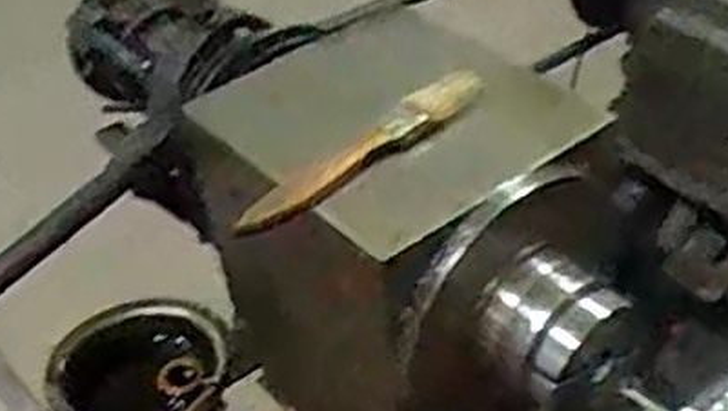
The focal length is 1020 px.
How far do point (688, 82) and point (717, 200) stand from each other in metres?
0.085

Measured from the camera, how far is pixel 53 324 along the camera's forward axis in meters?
0.676

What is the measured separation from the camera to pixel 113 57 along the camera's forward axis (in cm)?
75.1

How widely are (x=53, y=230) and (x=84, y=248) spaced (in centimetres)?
2.6

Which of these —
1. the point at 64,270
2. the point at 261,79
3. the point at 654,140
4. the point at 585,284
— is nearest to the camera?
the point at 585,284

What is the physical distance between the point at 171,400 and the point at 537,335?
37.6 centimetres

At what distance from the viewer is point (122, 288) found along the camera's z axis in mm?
736

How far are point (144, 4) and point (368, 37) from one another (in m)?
0.197

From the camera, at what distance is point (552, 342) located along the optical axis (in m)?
0.466

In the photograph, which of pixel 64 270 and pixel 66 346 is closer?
pixel 64 270

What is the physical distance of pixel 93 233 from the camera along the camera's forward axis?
645mm

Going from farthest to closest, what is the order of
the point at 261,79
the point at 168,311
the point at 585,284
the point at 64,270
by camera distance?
the point at 168,311, the point at 64,270, the point at 261,79, the point at 585,284

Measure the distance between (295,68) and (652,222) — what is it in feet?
1.146

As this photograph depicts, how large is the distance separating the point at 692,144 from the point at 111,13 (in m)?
0.413

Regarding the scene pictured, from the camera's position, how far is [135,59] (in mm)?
771

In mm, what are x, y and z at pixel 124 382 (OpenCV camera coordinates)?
(-194, 144, 828)

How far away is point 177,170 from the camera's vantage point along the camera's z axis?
2.193 feet

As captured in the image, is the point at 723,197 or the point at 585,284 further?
the point at 723,197

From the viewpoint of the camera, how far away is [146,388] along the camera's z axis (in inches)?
33.26

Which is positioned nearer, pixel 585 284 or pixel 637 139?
pixel 585 284

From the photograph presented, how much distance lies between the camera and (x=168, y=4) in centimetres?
75.6

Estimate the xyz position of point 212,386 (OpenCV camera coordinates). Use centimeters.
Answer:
(-11.0, 13.1, 73.5)

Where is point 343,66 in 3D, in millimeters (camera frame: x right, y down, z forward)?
(-12, -83, 622)
